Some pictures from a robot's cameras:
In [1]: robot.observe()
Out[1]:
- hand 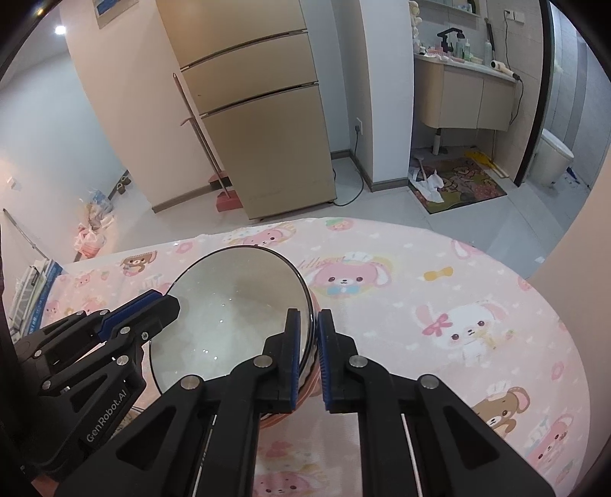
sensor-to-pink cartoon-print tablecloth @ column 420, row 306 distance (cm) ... 19.5
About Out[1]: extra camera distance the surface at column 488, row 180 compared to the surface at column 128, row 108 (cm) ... 30.3
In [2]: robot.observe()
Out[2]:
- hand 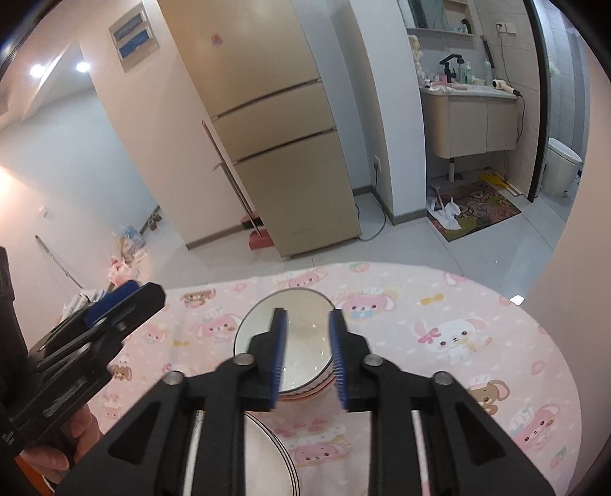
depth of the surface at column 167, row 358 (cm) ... 33.6
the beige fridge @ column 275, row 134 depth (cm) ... 94.4
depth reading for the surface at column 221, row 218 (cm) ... 177.0
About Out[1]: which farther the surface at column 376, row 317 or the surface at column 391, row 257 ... surface at column 391, row 257
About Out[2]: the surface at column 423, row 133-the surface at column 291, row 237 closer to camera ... surface at column 423, row 133
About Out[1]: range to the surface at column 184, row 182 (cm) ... 152.9
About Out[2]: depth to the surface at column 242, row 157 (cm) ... 100.9
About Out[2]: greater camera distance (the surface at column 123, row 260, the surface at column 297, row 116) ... surface at column 123, row 260
